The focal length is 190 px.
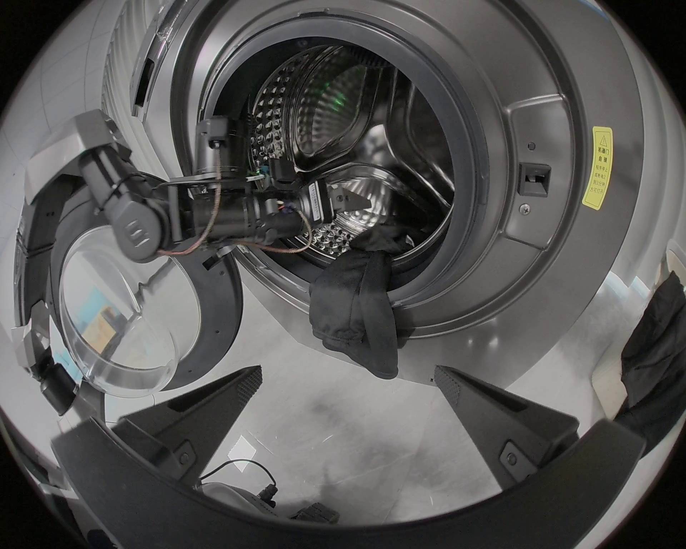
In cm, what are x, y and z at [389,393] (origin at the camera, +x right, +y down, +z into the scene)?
(11.8, 30.1, 41.3)

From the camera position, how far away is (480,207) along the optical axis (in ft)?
0.35

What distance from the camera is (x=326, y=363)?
1.744 feet

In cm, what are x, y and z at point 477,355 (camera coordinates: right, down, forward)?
(19.1, 11.5, 21.5)

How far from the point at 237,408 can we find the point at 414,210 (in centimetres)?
47.0

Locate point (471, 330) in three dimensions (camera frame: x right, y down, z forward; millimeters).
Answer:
(152, 67, 188)

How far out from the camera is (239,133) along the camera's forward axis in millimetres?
132

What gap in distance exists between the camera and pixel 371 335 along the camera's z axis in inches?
9.43

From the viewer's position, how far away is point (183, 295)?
0.849 feet

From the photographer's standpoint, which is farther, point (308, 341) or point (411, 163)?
point (308, 341)

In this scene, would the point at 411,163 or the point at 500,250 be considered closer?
the point at 500,250

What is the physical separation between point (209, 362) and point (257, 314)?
0.47 metres

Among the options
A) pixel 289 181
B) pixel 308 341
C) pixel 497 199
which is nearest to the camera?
pixel 497 199

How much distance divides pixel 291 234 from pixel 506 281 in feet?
0.73

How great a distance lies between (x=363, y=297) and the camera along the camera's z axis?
0.769ft

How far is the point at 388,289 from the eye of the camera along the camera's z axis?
22.6cm

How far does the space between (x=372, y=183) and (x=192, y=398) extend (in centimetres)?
47.8

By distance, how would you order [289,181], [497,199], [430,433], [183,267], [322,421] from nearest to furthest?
[497,199] → [289,181] → [183,267] → [430,433] → [322,421]

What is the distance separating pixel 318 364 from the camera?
53.7cm

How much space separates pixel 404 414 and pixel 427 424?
5.9 centimetres

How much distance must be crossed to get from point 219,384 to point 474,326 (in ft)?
0.77

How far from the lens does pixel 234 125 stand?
124 millimetres

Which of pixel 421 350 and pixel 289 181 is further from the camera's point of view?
pixel 421 350
